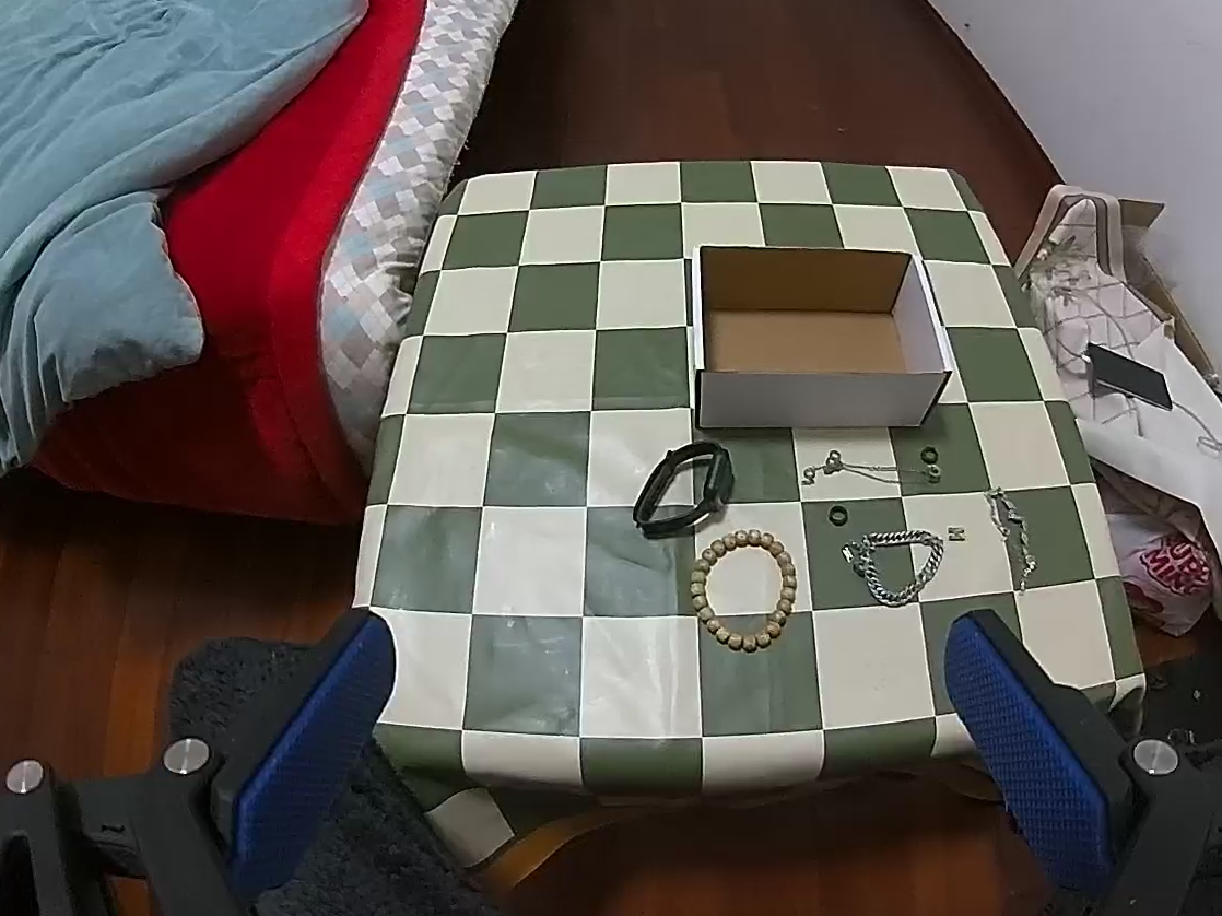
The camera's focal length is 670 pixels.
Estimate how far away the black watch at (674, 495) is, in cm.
45.4
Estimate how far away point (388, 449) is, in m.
0.491
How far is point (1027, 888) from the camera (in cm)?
61.5
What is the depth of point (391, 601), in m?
0.424
